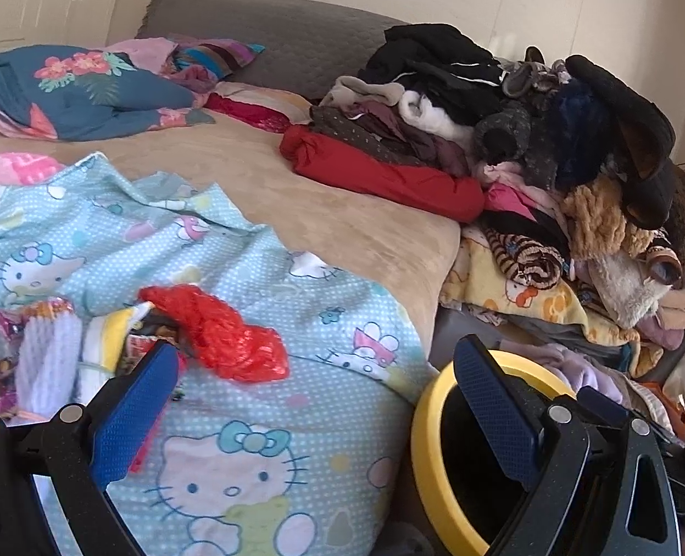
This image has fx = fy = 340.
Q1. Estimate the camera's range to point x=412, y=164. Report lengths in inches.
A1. 33.2

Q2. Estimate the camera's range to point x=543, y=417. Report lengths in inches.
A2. 2.9

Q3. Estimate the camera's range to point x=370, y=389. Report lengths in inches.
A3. 11.5

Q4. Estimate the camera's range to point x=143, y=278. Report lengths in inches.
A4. 11.5

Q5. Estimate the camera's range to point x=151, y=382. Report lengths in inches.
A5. 3.4

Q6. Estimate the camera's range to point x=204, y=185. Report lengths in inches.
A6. 21.9

